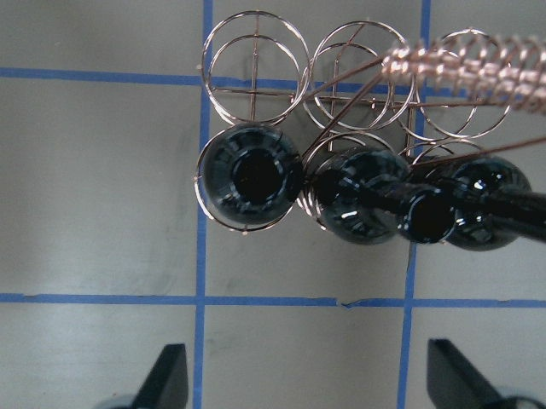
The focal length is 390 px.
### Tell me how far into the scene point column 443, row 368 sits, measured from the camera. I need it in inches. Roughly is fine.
5 inches

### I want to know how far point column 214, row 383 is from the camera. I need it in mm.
448 millimetres

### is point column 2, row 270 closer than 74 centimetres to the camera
yep

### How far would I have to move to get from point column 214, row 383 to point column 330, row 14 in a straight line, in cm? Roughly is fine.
43 centimetres

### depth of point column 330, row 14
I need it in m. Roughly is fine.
0.42 metres

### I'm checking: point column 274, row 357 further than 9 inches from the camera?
yep

